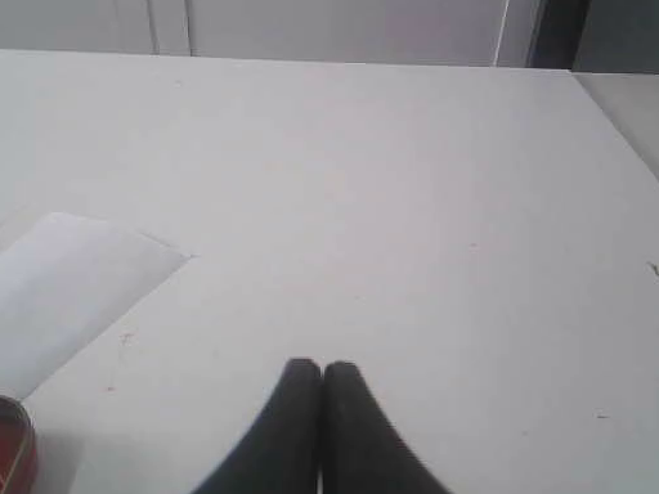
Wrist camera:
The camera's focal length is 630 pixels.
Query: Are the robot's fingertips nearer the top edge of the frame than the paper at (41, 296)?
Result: Nope.
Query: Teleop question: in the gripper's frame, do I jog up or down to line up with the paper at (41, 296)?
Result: In the end effector's frame, pointing straight at the paper at (41, 296) requires the gripper to move down.
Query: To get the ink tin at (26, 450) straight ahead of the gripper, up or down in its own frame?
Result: In the end effector's frame, pointing straight at the ink tin at (26, 450) requires the gripper to move down.
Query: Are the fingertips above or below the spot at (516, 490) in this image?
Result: The fingertips appear above the spot at (516, 490) in the image.
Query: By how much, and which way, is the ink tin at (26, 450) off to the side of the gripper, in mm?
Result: 124 mm left or so.
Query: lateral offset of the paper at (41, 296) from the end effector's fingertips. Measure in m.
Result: 0.160 m left to line up with the paper at (41, 296).
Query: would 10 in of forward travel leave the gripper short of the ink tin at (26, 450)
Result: nope
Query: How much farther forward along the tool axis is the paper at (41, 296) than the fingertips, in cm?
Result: Approx. 23.3 cm.
